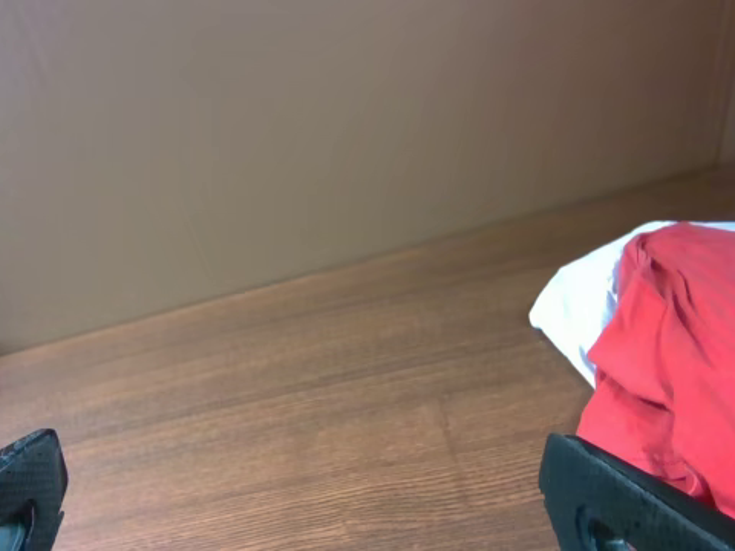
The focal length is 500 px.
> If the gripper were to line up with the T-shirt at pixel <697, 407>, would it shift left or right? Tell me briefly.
The T-shirt at pixel <697, 407>? right.
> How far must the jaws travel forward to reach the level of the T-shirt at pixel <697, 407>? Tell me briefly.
14.7 cm from the fingertips.
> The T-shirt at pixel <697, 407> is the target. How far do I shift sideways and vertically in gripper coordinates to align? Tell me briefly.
You'd move 21.2 cm to the right and 10.9 cm down.
